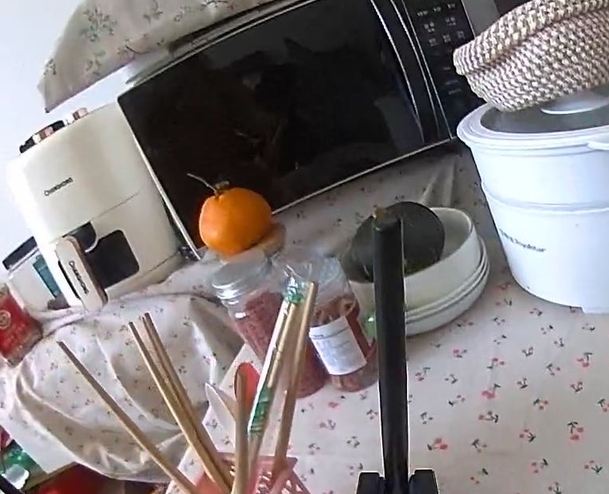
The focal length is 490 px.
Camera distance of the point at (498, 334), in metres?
0.435 metres
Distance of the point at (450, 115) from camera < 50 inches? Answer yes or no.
yes
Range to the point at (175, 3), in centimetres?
53.0 centimetres
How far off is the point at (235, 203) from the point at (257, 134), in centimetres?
12.5 centimetres
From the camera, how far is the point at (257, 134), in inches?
24.4 inches
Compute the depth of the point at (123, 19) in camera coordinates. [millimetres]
525 millimetres
